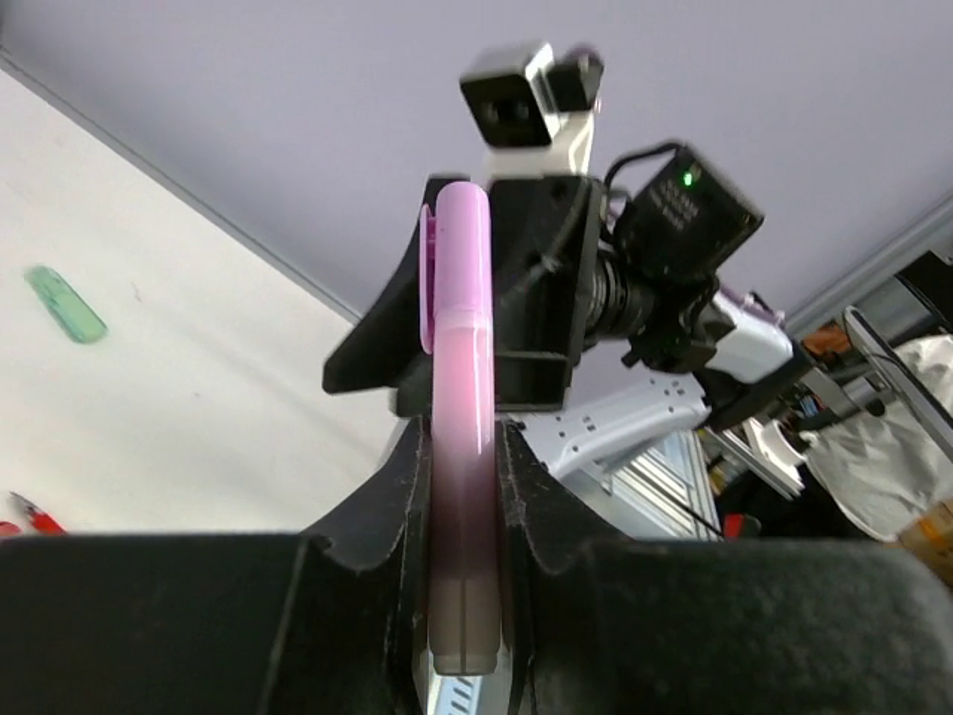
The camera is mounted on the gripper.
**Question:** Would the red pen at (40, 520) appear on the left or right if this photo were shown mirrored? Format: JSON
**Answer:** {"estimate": "right"}

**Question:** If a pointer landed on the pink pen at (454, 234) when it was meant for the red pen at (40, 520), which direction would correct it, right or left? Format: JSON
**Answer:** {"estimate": "left"}

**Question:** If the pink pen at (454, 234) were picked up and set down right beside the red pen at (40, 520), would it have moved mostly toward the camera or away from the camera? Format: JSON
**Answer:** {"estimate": "away from the camera"}

